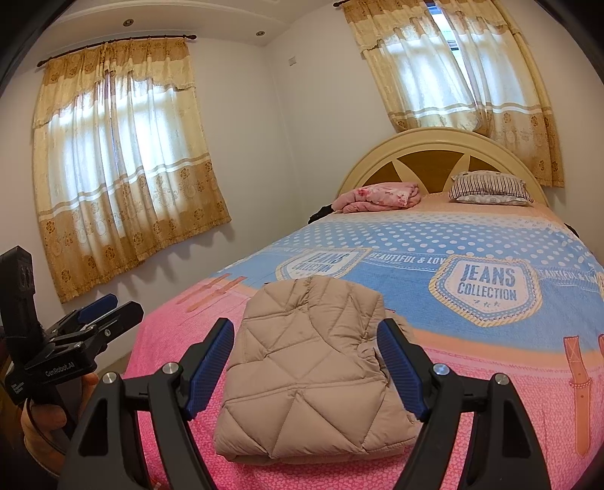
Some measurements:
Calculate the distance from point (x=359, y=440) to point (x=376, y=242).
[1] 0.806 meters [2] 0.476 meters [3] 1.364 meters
1
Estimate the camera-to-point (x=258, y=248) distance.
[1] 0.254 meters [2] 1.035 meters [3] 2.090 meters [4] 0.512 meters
3
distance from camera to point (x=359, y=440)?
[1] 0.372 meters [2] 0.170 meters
2
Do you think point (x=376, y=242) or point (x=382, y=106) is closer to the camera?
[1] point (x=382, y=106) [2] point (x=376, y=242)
2
